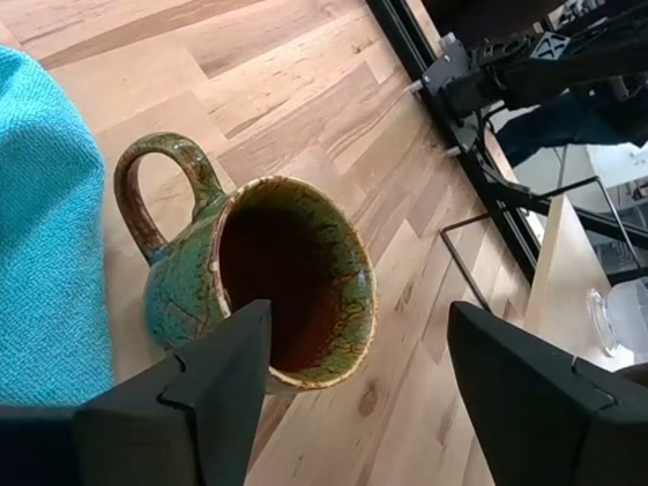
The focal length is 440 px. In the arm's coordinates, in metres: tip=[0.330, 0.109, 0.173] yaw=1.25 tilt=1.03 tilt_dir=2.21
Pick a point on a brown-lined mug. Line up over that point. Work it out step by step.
Brown-lined mug: at (266, 245)
Where the gripper would land: (102, 388)
Offset right in the picture: about 0.055 m
Offset up in the picture: about 0.082 m
Picture right, in the arm's axes = (cos(yaw), sin(yaw)) = (cos(1.25), sin(1.25)) = (0.315, 0.949)
Picture up, in the arm's axes = (-sin(yaw), cos(yaw)) = (-0.949, 0.315)
Move = offset right * picture right + offset up * picture up = 0.055 * (0.315, 0.949) + 0.082 * (-0.949, 0.315) = (-0.060, 0.078) m
Goal = tip + move = (0.330, 0.109) + (-0.060, 0.078) = (0.270, 0.187) m
Distance to move = sqrt((-0.060)^2 + 0.078^2) = 0.098 m
Lined up already (within 0.02 m)? 0.098 >= 0.02, so no
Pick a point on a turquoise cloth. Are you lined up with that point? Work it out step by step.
Turquoise cloth: at (3, 335)
Where the gripper would land: (102, 388)
Offset right in the picture: about -0.053 m
Offset up in the picture: about 0.017 m
Picture right, in the arm's axes = (cos(yaw), sin(yaw)) = (cos(1.25), sin(1.25)) = (0.315, 0.949)
Picture up, in the arm's axes = (-sin(yaw), cos(yaw)) = (-0.949, 0.315)
Move = offset right * picture right + offset up * picture up = -0.053 * (0.315, 0.949) + 0.017 * (-0.949, 0.315) = (-0.033, -0.045) m
Goal = tip + move = (0.330, 0.109) + (-0.033, -0.045) = (0.297, 0.064) m
Distance to move = sqrt((-0.033)^2 + (-0.045)^2) = 0.056 m
Lined up (within 0.02 m)? 0.056 >= 0.02, so no
